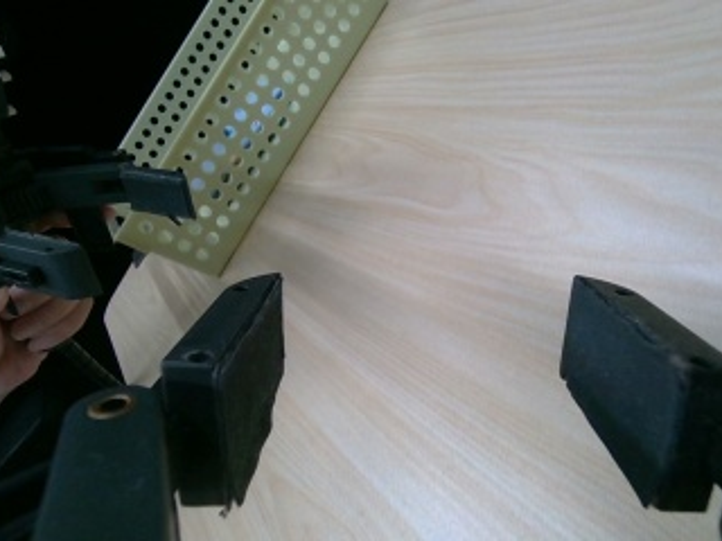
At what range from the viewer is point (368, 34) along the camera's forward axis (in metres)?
0.40

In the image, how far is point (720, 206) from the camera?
146 mm

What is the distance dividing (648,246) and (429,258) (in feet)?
0.32

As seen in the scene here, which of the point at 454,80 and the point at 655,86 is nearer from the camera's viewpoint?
the point at 655,86

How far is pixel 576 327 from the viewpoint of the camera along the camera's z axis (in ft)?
0.31

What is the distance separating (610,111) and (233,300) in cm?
17.3

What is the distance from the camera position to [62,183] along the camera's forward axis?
10.26 inches

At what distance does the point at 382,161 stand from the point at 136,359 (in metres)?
0.32

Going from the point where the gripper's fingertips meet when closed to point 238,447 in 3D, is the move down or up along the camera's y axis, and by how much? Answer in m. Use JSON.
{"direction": "down", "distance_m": 0.020}

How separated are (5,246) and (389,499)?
0.590ft

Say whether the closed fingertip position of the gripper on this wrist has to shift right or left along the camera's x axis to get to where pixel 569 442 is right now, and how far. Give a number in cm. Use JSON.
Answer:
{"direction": "right", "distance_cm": 5.2}

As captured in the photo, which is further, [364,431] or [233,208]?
[233,208]

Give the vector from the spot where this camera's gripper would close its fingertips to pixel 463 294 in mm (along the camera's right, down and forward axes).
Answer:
(31, 4, 95)

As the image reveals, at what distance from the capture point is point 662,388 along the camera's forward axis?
0.07 meters

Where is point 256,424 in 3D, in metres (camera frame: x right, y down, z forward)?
(-0.018, 0.026, 0.083)

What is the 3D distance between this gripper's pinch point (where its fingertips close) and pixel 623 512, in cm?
8.7

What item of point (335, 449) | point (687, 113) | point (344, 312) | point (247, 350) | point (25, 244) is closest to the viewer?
point (247, 350)

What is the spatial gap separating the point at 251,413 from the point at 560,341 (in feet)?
0.40

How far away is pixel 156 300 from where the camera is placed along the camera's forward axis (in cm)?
49.5

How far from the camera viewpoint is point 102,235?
0.29 meters

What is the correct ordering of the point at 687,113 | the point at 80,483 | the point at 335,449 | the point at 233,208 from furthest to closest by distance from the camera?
the point at 233,208 → the point at 335,449 → the point at 687,113 → the point at 80,483

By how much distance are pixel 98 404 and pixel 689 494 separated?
0.08 metres

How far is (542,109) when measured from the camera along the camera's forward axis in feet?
0.71

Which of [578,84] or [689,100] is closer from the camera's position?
[689,100]

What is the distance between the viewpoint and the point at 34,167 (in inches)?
10.48

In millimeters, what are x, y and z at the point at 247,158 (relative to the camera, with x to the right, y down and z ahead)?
(-86, -85, 375)

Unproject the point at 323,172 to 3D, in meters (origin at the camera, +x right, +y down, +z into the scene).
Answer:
(-0.026, -0.069, 0.346)
